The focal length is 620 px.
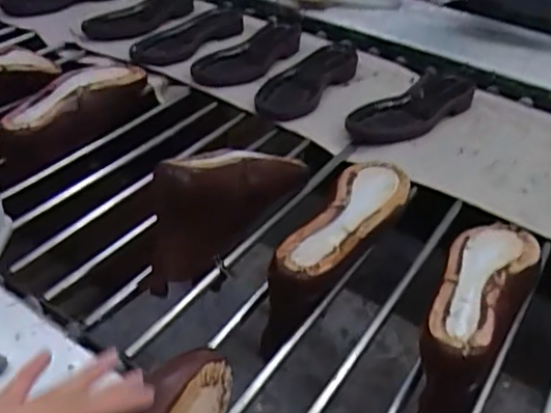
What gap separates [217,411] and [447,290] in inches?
10.31

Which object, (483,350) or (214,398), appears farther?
(483,350)

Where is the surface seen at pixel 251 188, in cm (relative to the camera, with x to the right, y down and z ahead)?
(-2.8, -2.1, 71.7)

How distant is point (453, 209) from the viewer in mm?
813

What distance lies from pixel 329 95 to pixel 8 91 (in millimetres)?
510

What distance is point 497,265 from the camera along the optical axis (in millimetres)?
622

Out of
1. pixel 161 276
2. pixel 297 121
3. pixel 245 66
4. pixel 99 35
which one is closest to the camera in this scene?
pixel 161 276

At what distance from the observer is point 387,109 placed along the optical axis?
39.51 inches

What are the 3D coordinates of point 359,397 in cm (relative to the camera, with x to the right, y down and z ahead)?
(10.4, 23.7, 76.8)

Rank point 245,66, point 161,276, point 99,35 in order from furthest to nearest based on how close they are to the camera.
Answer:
point 99,35
point 245,66
point 161,276

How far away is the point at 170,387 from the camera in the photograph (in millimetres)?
416

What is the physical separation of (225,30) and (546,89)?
2.037ft

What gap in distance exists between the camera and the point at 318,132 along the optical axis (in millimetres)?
1021

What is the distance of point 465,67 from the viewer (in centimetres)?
114.0

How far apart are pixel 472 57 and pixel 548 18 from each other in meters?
0.17

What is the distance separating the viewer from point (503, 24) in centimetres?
128.1

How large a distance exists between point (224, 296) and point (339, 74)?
0.46 m

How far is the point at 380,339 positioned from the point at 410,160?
0.26m

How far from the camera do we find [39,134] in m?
0.79

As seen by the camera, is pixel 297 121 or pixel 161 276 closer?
pixel 161 276

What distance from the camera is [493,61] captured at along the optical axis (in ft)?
3.87

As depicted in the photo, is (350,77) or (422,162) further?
(350,77)

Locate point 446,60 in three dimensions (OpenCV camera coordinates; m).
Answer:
(0.326, -0.277, 1.175)
